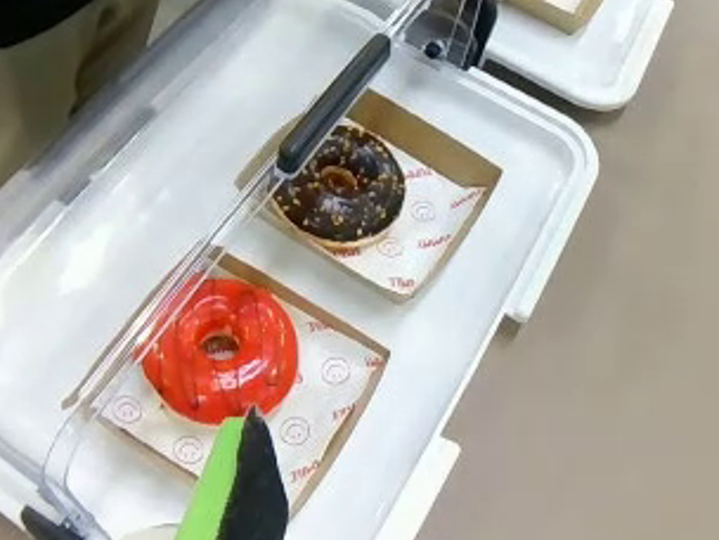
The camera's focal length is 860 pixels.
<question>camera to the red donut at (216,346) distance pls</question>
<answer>50.4 cm.</answer>
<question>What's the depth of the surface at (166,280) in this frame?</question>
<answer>35.7 cm.</answer>
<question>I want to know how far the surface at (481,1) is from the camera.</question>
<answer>62.2 cm.</answer>
